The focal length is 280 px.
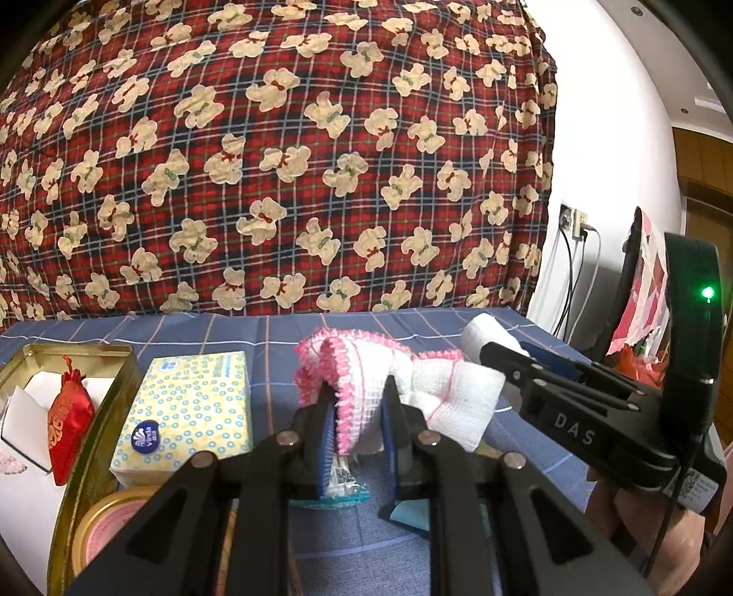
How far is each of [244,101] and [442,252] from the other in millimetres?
430

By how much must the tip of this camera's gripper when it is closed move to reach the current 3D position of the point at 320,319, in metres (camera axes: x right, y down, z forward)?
(-0.062, -0.025, 0.321)

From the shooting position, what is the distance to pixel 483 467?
0.221 ft

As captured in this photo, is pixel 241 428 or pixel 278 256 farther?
pixel 278 256

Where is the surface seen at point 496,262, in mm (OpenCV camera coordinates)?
(307, -114, 563)

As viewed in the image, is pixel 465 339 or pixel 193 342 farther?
pixel 193 342

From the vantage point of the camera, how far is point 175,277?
36.9cm

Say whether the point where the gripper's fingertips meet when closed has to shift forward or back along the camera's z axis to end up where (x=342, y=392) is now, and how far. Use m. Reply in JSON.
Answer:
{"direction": "back", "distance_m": 0.033}

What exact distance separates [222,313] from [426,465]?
1.444 ft

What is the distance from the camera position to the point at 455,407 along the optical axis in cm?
11.8

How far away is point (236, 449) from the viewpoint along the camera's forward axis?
0.13 metres

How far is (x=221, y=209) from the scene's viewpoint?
0.35m

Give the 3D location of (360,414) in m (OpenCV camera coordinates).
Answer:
(0.001, 0.037, 0.100)

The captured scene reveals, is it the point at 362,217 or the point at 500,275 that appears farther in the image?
the point at 500,275

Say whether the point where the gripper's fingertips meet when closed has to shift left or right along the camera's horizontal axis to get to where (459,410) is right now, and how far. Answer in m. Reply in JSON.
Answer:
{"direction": "right", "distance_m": 0.046}

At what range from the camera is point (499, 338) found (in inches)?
6.86

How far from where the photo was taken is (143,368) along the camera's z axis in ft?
0.85

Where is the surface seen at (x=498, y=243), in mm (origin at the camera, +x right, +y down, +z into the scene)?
(304, -152, 542)

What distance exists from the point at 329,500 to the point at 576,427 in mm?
143

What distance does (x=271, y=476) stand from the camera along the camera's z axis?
62 millimetres

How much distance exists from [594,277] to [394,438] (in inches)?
32.61

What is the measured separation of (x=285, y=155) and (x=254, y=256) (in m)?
0.16

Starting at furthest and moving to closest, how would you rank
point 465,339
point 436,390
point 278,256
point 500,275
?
point 500,275
point 278,256
point 465,339
point 436,390

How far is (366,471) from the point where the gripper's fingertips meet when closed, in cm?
10.2

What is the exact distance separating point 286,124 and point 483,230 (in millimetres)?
425

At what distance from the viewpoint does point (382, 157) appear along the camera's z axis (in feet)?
1.34

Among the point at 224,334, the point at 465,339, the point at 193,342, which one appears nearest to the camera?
the point at 465,339
